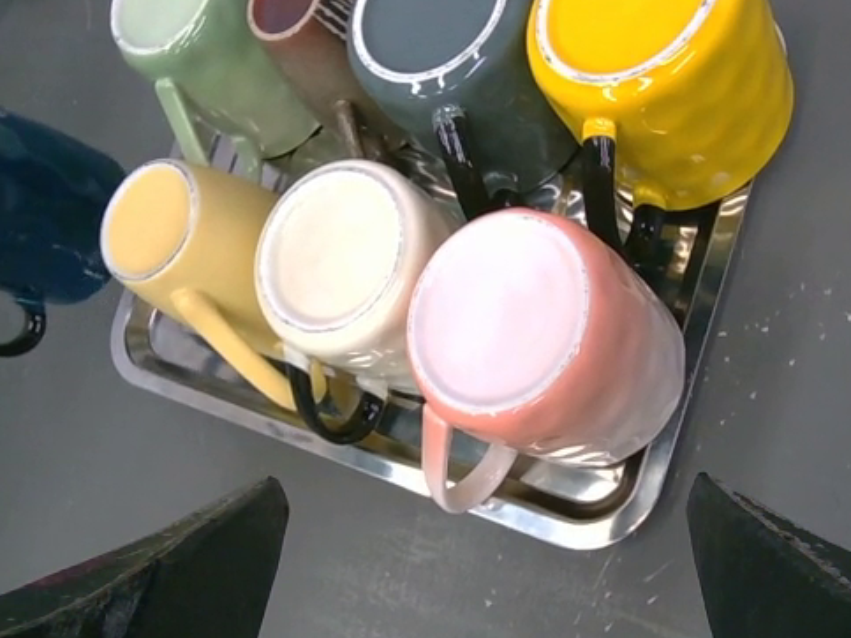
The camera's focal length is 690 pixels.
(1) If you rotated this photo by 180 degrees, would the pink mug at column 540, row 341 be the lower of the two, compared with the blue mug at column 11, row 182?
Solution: no
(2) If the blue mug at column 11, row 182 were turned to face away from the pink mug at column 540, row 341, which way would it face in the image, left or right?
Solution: left
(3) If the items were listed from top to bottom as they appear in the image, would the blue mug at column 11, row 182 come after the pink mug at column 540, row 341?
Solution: no
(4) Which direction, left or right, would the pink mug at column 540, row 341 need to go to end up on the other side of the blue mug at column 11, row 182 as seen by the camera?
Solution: left
